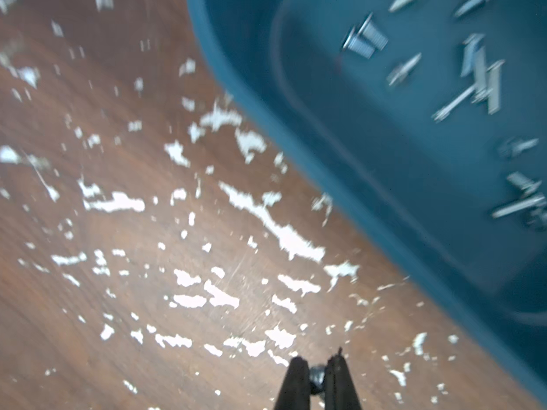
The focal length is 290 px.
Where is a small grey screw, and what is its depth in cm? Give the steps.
Location: (513, 145)
Opposite edges: (499, 154), (530, 138)
Span in the image = sqrt((530 - 499)^2 + (154 - 138)^2) = 35 px
True span: about 1.8 cm
Distance = focal length * true span / span in the image = 290 * 1.8 / 35 = 14.9 cm
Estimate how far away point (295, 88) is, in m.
0.155
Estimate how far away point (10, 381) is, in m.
0.180
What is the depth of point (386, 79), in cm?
15.3
